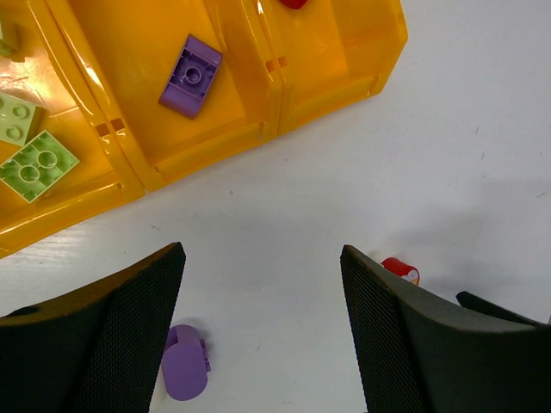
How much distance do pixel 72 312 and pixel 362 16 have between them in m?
0.319

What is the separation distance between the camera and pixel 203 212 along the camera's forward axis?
12.64 inches

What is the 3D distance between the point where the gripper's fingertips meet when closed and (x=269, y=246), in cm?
20.5

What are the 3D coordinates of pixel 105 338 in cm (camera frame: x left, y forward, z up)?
(4.2, 8.3, -3.2)

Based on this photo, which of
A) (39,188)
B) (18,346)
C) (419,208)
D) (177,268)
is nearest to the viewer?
(18,346)

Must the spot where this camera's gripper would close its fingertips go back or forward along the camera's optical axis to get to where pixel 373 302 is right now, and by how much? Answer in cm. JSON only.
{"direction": "back", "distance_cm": 4.7}

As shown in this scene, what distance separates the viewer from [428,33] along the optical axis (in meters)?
0.372

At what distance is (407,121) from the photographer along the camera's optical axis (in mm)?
386

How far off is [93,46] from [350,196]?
279 mm

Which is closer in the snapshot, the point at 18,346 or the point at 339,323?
the point at 18,346

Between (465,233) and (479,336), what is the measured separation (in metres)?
0.470

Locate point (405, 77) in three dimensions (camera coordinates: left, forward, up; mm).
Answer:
(-145, 372, 147)

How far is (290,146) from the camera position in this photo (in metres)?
0.340

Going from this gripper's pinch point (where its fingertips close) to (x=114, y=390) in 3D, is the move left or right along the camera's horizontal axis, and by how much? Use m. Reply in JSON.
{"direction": "left", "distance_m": 0.036}

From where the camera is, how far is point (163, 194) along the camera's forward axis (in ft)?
0.998

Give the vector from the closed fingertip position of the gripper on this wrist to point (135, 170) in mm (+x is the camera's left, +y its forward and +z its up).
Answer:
(92, 88, 44)

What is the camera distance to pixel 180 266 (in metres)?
0.146

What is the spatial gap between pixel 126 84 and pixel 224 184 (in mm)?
118

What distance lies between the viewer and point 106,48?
26.2cm

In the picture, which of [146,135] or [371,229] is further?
[371,229]

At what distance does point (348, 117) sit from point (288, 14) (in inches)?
4.56

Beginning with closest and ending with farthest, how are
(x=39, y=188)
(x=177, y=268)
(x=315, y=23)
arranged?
(x=177, y=268)
(x=39, y=188)
(x=315, y=23)

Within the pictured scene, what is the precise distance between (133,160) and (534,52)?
0.512 meters

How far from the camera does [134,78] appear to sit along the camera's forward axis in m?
0.274

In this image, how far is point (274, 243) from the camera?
35.4 cm

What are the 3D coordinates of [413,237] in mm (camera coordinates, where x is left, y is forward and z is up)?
(-176, 425, -36)

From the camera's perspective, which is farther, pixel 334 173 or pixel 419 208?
pixel 419 208
